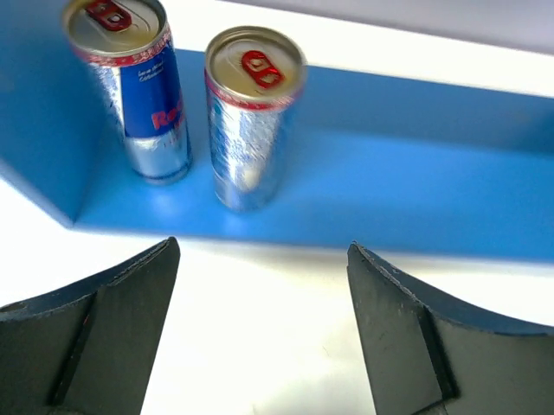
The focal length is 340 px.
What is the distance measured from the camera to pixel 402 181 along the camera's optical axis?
315 mm

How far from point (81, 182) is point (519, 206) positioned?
0.389 meters

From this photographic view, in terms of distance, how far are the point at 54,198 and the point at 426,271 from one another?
29.4cm

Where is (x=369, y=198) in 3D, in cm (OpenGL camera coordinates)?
(8.4, 1.0, -30.3)

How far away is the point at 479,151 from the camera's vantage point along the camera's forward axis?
34.0 cm

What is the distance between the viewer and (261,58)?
0.172 m

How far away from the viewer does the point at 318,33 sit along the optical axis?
1.282ft

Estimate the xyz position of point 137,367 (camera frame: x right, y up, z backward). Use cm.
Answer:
(-4.4, -5.0, -10.7)

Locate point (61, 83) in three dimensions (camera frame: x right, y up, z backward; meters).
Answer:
(-0.140, 0.083, -0.219)

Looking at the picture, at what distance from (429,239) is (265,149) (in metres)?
0.177

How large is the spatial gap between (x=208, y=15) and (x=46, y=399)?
0.407 metres

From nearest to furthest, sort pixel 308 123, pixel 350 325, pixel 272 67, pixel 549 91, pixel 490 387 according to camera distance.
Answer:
pixel 490 387 → pixel 272 67 → pixel 350 325 → pixel 308 123 → pixel 549 91

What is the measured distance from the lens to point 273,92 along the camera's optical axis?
0.167m

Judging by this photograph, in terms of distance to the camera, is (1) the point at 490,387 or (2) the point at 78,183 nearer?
(1) the point at 490,387

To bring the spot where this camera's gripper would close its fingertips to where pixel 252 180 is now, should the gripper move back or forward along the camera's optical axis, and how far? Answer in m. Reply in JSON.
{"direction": "forward", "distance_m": 0.090}

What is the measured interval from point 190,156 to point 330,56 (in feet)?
0.675

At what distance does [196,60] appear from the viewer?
13.48 inches

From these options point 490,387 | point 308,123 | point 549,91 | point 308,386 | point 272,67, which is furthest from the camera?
point 549,91

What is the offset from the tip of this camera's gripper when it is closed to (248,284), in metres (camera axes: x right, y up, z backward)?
(-0.016, -0.041, -0.119)

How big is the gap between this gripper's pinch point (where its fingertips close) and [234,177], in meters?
0.096

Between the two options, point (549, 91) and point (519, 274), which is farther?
point (549, 91)

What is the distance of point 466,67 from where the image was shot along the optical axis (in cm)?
39.8

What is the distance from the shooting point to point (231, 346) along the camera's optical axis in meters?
0.249

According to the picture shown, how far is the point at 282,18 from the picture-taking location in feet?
1.293

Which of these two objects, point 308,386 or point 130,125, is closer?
point 130,125

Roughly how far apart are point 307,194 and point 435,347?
23.2 cm

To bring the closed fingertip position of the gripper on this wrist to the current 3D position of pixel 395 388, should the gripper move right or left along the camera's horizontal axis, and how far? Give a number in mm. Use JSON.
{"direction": "right", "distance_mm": 38}
